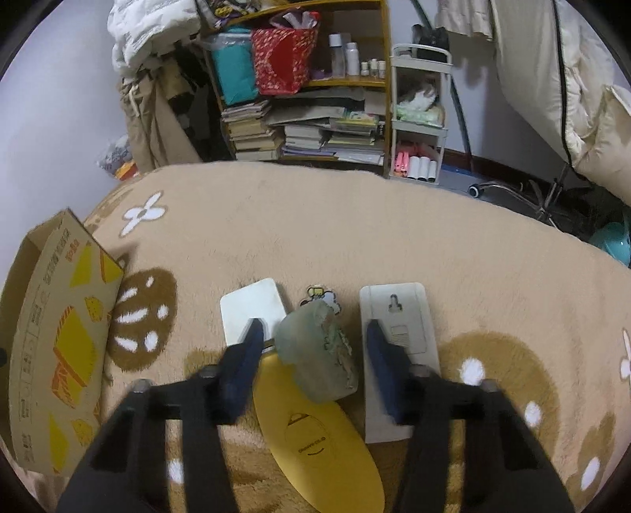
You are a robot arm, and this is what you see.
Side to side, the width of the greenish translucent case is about 3 centimeters.
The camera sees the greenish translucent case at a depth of 11 centimeters.
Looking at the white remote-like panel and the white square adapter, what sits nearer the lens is the white remote-like panel.
